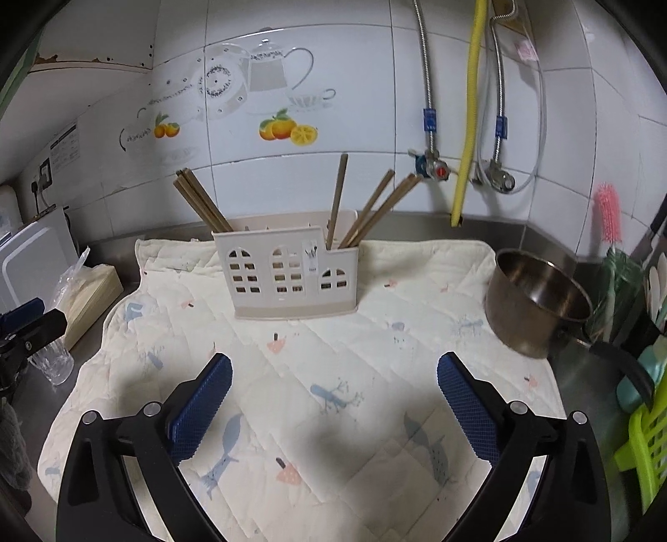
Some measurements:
### Depth estimate for the surface at x=490, y=120, please. I need it in meters. Number only.
0.322

### What's the front-to-back distance from the surface at x=258, y=435 to the surface at x=136, y=158, relative to the camera, in meters? Number only.
0.151

### Estimate how far from the lens the surface at x=498, y=249 is. I need it in meters. Number only.
0.456

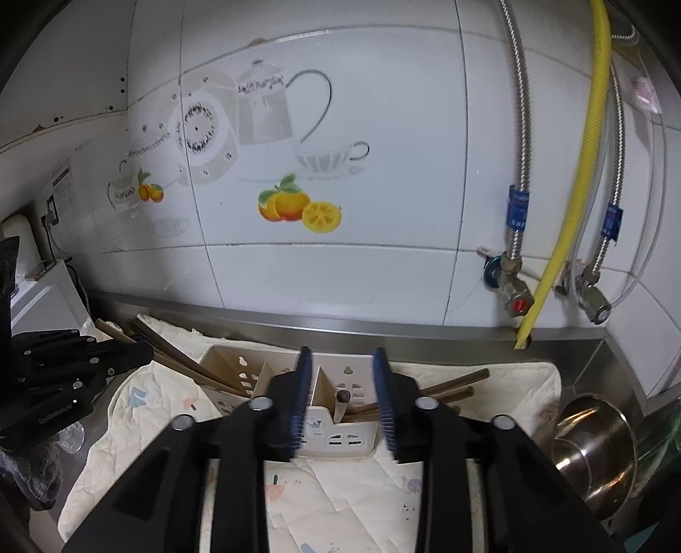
### Depth estimate for the surface at x=255, y=435, please. I need it in meters. Number only.
0.067

### Estimate how far from the lens the surface at x=296, y=241 is. I need it in meters. Number only.
0.310

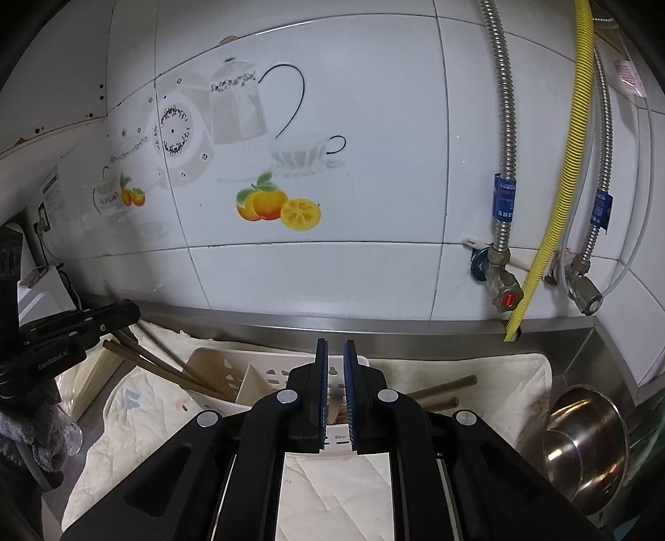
### Depth estimate for the surface at x=367, y=296, please. I need it in meters. Number only.
0.317

### Estimate how far from the lens the surface at x=296, y=95 is. I need it in meters. Number only.
0.199

